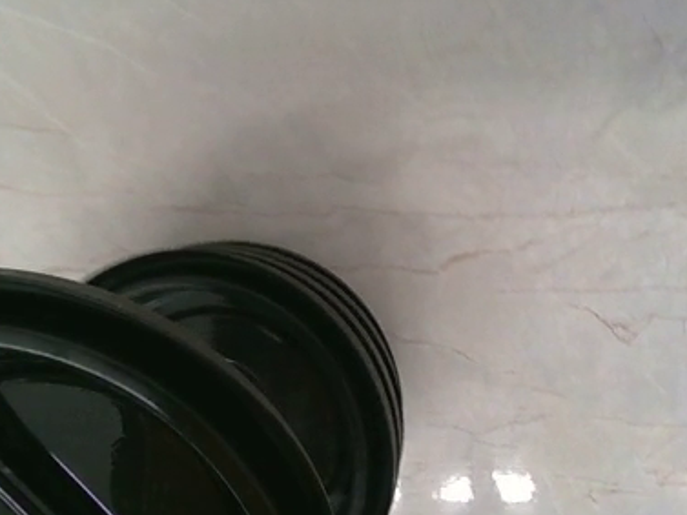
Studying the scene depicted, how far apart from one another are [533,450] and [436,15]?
126 millimetres

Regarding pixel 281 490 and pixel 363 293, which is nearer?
pixel 281 490

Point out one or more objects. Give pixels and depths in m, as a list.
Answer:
- black lid (55, 486): 0.096 m

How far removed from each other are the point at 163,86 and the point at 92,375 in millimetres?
137

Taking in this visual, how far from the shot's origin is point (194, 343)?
0.08 meters

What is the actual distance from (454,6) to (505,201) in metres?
0.05

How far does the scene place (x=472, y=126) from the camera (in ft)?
0.65

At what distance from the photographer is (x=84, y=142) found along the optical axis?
0.652 ft

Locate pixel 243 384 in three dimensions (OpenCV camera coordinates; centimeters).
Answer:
(-1.1, 1.4, 7.8)

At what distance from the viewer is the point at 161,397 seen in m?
0.07

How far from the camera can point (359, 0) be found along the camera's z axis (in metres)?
0.19

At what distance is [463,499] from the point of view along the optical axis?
215 millimetres

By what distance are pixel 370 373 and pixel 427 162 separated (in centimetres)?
7.4

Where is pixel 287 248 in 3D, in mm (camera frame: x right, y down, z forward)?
(-16, -2, 203)

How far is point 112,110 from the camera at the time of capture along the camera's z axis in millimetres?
197

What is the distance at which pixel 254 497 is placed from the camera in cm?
7.7

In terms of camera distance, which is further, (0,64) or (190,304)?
(0,64)

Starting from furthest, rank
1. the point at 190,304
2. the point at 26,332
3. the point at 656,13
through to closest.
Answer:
1. the point at 656,13
2. the point at 190,304
3. the point at 26,332
